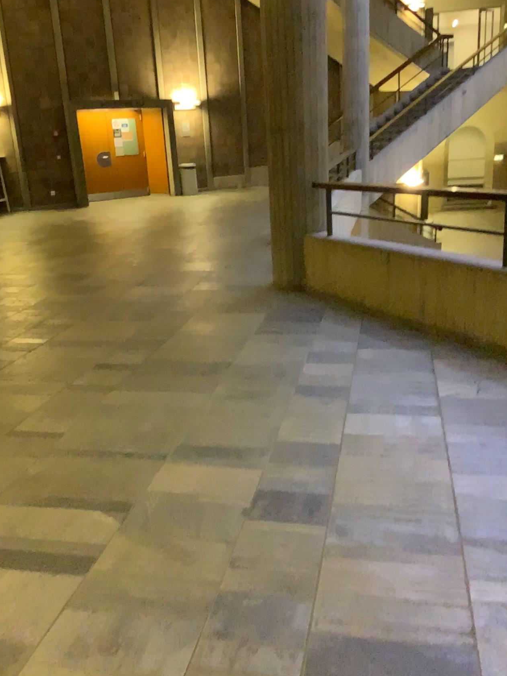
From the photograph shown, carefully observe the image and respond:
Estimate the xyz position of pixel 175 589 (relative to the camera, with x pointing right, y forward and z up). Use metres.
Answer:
(-0.25, 2.04, -0.79)

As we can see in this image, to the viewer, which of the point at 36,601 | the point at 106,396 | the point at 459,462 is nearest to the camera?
the point at 36,601

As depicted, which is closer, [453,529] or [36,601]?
[36,601]

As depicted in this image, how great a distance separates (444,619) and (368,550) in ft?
1.22

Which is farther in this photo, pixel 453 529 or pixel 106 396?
pixel 106 396

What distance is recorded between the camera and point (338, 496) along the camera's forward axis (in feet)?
8.22

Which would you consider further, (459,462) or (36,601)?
(459,462)

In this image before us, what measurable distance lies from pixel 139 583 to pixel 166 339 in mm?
2562

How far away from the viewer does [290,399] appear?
3.45 m

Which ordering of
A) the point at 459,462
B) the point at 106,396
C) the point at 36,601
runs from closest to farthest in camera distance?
the point at 36,601, the point at 459,462, the point at 106,396

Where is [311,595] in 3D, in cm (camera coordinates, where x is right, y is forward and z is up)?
(18, 198, -79)

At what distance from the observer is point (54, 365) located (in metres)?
4.10

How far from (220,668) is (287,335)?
2929 millimetres

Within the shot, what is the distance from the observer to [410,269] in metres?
4.50

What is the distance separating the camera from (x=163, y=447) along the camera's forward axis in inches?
118

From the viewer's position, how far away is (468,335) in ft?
13.5

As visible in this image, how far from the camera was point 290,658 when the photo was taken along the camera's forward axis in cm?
174

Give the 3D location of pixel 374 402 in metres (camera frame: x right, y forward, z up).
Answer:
(0.63, 3.34, -0.33)

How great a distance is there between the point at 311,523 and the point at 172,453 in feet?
2.73

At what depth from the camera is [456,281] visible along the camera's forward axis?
4.13 metres

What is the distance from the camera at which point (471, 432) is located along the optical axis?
295cm

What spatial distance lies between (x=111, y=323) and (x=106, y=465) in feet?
7.18

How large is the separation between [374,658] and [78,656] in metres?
0.81
